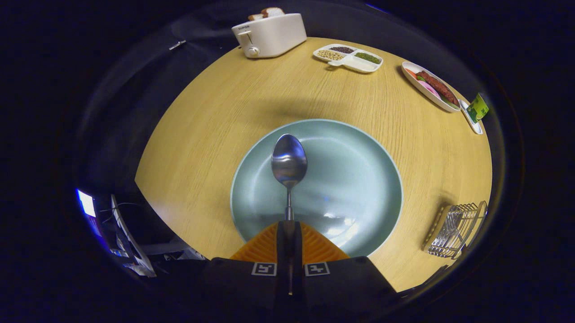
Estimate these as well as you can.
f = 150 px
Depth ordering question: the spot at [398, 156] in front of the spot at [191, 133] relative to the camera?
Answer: yes
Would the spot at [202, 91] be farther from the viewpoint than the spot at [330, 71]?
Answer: yes
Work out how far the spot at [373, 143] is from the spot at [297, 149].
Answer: 95 millimetres
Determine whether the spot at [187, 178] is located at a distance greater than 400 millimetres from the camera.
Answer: no
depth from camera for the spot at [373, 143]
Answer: 161 millimetres
